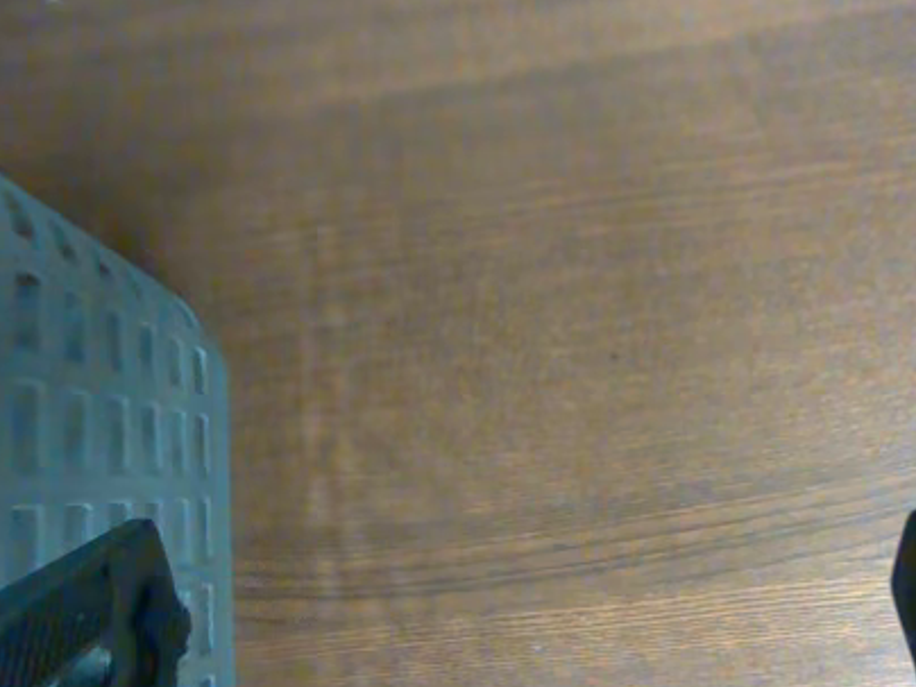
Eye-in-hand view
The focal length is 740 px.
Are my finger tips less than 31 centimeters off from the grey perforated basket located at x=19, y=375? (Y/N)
Y

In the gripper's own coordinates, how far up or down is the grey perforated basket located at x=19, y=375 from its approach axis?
4.5 centimeters down

